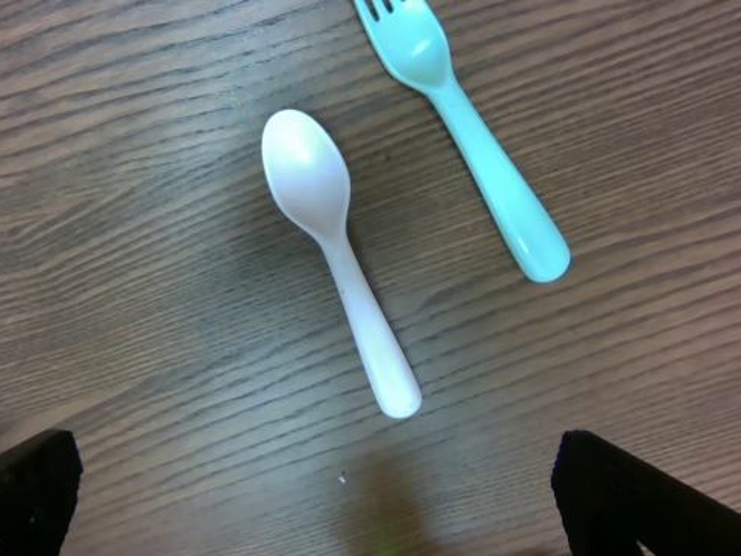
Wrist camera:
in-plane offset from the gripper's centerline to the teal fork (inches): 1 to the right, then 3 up
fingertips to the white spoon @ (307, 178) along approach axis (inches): 5
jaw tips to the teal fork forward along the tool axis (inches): 6
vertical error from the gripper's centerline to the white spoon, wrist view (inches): 1 up
